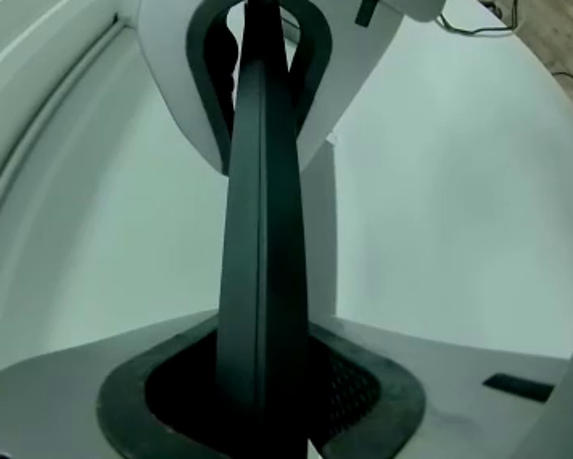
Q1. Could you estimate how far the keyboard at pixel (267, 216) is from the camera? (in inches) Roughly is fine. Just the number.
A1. 3

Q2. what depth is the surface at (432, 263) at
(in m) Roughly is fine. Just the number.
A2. 0.41

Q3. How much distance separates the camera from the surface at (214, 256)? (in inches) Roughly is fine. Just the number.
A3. 29

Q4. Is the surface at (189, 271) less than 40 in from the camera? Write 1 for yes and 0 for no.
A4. 1

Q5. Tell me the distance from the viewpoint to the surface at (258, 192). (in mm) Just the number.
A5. 89

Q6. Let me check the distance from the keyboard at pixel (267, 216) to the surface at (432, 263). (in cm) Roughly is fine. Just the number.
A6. 42

